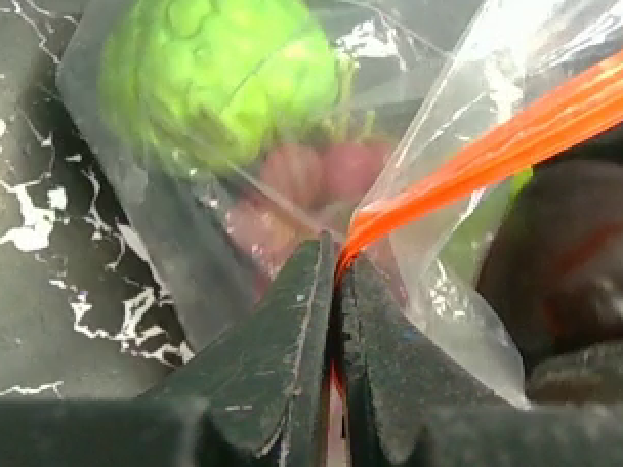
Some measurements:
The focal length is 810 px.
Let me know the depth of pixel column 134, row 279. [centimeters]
28.8 centimeters.
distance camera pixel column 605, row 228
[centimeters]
17.8 centimeters.
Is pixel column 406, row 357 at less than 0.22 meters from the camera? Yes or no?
Yes.
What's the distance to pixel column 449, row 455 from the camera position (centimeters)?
3.4 centimeters.
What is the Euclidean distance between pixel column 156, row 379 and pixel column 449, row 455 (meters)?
0.265 meters.
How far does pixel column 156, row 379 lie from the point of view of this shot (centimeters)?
28.9 centimeters.
